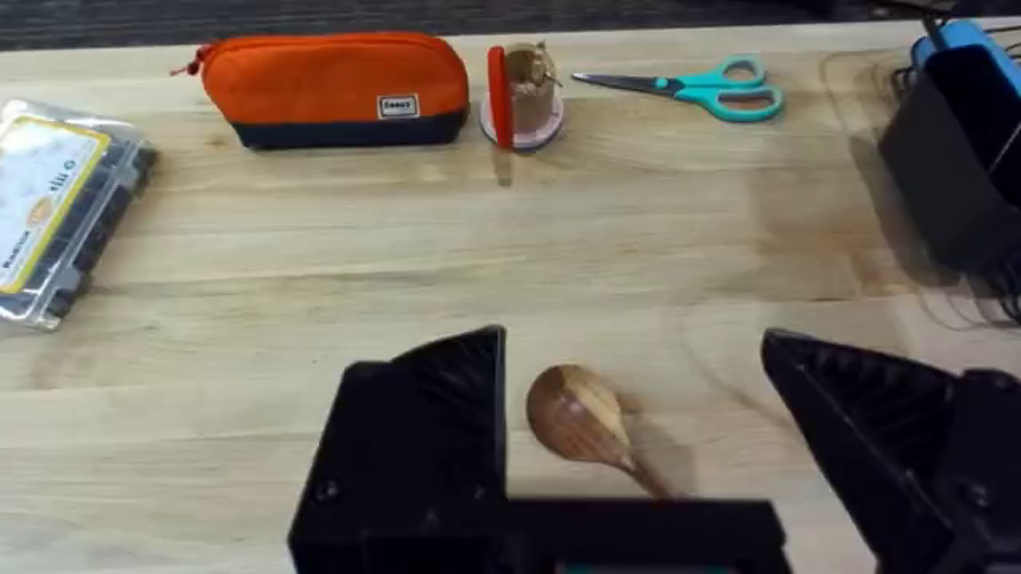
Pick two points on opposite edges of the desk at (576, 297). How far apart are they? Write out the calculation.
True span ~ 77.5 cm
Edges: (86, 297), (969, 297)
Apparent span = 969 - 86 = 883 px
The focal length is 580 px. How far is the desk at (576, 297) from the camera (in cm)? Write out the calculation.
Distance from the camera = focal length * true span / apparent span = 580 * 77.5 / 883 = 50.9 cm
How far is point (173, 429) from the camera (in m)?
0.466
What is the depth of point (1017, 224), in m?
0.407
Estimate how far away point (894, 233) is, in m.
0.536
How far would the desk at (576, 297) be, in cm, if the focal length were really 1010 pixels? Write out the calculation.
Distance from the camera = focal length * true span / apparent span = 1010 * 77.5 / 883 = 88.6 cm
